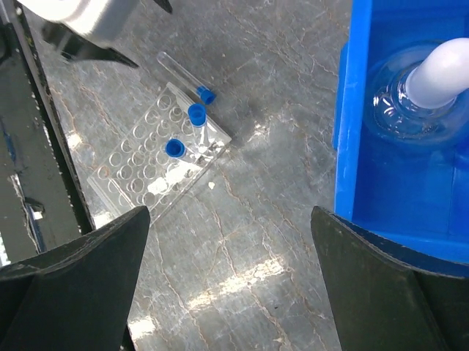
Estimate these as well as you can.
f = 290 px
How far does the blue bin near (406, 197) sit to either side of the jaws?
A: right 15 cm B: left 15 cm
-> A
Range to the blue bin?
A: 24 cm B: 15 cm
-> A
